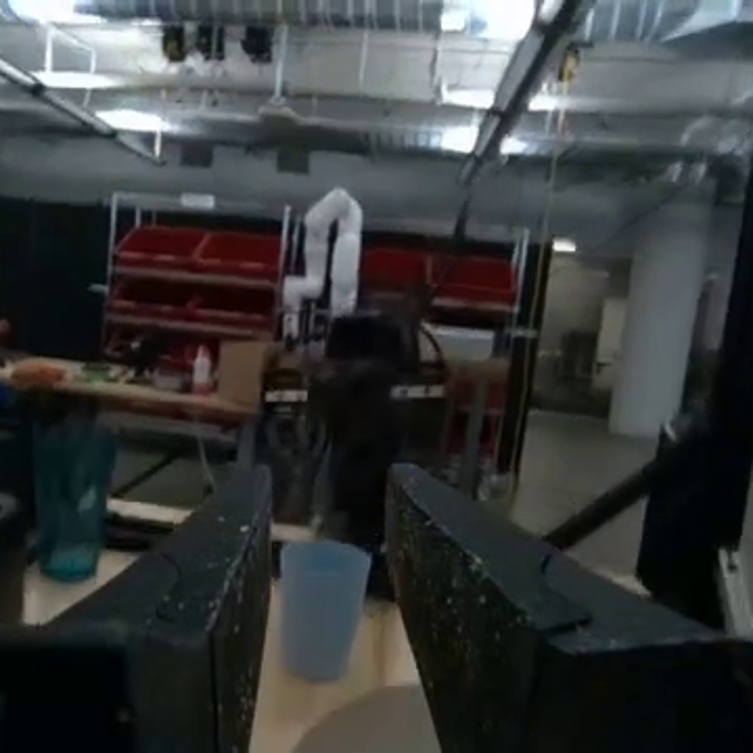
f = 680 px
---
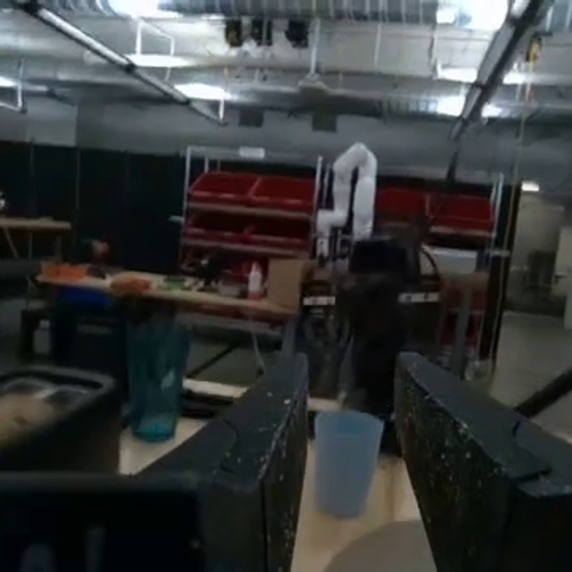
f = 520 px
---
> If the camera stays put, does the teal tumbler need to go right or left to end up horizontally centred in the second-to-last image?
Right.
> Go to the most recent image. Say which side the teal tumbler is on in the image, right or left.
Left.
